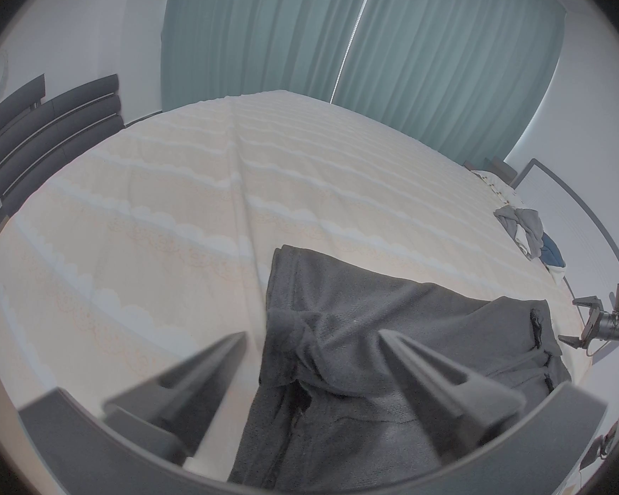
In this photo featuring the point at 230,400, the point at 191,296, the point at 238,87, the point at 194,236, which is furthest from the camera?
the point at 238,87

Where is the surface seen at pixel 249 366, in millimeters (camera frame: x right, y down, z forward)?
(-36, 71, 94)

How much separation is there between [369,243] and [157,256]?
0.645 ft

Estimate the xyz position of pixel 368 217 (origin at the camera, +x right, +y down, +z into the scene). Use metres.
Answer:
(0.073, -0.037, 0.221)

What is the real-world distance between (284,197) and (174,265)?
13.2cm

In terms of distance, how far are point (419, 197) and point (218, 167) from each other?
345 millimetres

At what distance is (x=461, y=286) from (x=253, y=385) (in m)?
0.249

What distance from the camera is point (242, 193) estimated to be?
0.616ft

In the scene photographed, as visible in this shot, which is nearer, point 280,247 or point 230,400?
point 230,400

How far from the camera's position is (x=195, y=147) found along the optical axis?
9.26 inches

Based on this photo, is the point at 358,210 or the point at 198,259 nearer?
the point at 198,259

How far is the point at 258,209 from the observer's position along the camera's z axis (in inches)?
7.04

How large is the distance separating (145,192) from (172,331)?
6.24 inches

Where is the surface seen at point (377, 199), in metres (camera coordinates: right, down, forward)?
(0.099, -0.070, 0.255)

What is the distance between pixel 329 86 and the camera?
106.2cm

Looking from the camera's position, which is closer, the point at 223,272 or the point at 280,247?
the point at 223,272

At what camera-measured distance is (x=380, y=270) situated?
17.1cm

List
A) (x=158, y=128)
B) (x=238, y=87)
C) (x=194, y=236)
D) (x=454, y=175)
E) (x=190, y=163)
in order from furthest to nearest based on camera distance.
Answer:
(x=238, y=87)
(x=454, y=175)
(x=158, y=128)
(x=190, y=163)
(x=194, y=236)

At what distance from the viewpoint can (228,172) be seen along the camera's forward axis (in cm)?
20.8

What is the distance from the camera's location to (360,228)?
203 millimetres

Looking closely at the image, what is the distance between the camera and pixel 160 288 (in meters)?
0.104

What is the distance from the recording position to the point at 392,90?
990 mm

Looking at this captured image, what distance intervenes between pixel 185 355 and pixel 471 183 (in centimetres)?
114.2
